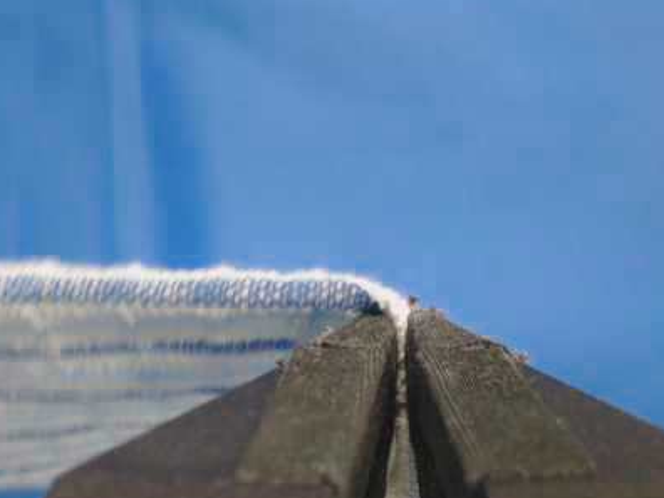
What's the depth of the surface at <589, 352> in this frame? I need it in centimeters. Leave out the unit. 34.3
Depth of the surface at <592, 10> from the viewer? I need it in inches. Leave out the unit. 15.9
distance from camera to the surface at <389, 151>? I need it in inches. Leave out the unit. 14.6
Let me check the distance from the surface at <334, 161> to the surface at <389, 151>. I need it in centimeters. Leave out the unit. 2.0
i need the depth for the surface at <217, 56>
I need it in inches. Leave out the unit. 14.9
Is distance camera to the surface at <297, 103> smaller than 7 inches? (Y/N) N
